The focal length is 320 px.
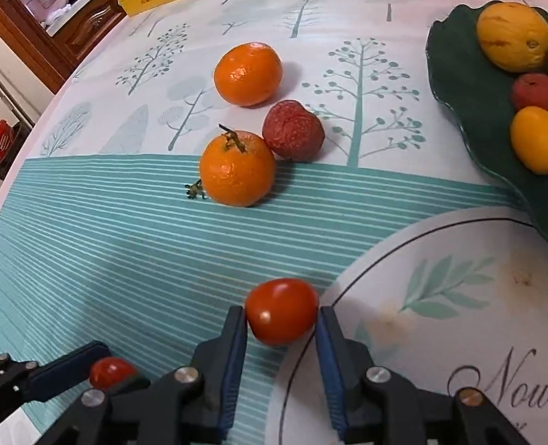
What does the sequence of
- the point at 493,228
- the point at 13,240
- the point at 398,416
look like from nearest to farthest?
the point at 398,416, the point at 493,228, the point at 13,240

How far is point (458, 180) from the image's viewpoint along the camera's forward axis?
141mm

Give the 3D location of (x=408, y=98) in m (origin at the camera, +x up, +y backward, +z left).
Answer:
(0.078, -0.172, -0.083)

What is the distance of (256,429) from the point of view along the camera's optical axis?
11.8 centimetres

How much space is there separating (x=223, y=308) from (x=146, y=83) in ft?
0.792

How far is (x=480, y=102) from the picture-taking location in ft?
0.465

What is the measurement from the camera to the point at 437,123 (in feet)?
0.522

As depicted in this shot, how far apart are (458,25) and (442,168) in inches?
4.78

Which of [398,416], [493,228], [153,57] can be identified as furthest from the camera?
[153,57]

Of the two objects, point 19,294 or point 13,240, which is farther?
point 13,240

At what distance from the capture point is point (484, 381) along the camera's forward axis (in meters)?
0.098

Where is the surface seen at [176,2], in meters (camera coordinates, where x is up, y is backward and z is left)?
(0.344, -0.383, 0.154)

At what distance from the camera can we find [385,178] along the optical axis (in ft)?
0.504

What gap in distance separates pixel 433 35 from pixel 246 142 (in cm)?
14.4

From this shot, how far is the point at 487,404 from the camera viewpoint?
57mm

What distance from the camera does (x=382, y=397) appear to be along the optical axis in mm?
69

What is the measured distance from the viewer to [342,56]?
0.206 m

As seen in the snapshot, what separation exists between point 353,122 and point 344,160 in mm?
29

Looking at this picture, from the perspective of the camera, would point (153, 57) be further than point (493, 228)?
Yes

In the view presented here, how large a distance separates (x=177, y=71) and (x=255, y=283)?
22.2 cm

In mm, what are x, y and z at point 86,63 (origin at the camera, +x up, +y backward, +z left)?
(258, -389, 301)

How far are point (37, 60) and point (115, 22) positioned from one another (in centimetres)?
48.8

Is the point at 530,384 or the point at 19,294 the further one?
the point at 19,294
